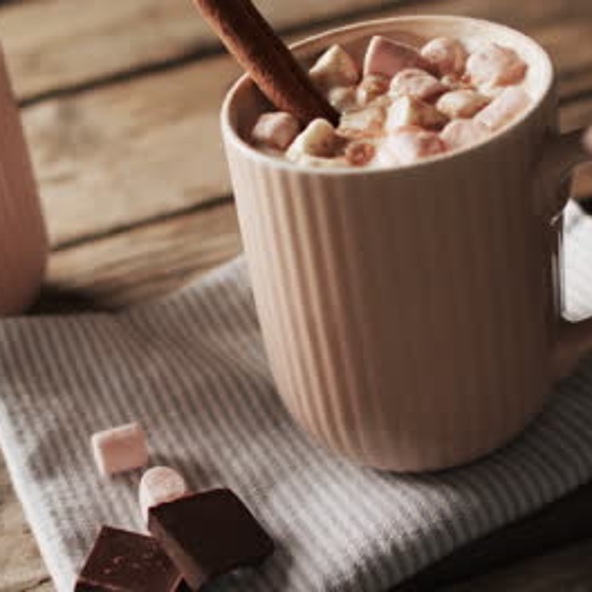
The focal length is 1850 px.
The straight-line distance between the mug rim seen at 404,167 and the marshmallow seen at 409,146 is 1.2 cm.
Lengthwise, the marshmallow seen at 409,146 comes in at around 1.6 cm.
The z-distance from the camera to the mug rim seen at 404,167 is 45.0 cm.
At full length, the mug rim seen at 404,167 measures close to 8.7 cm.
